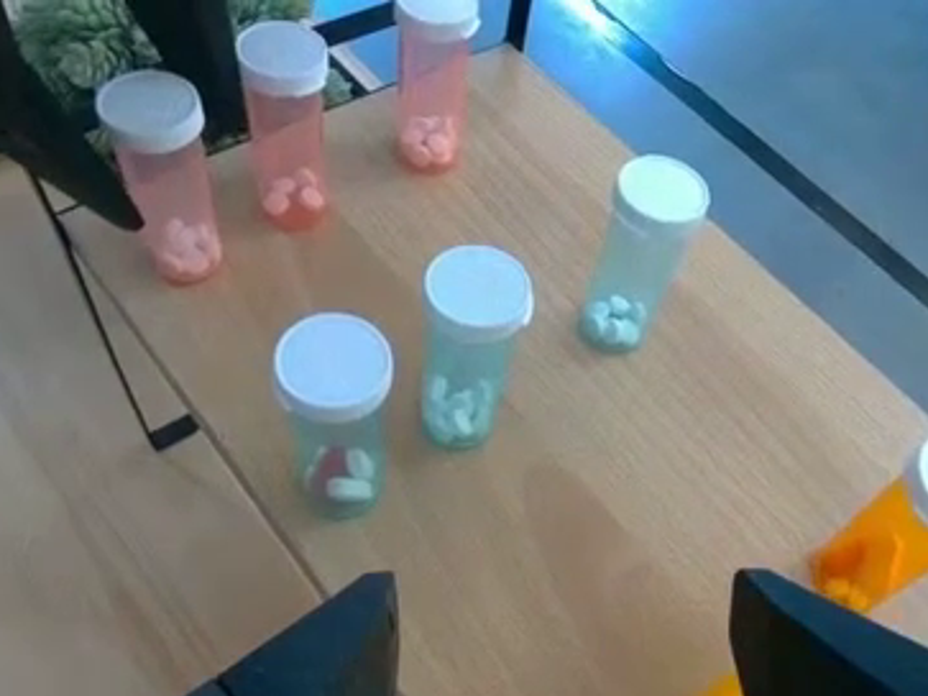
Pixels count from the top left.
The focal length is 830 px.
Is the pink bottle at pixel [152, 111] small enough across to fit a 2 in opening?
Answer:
Yes.
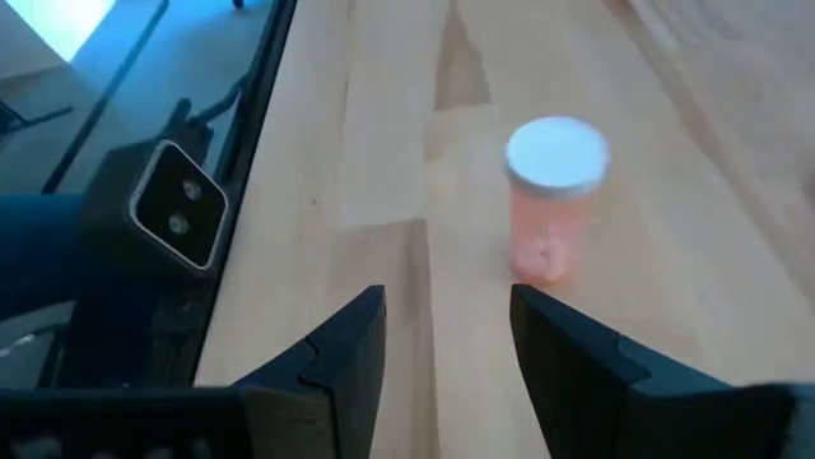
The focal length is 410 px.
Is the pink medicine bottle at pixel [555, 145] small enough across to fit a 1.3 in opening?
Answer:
Yes.
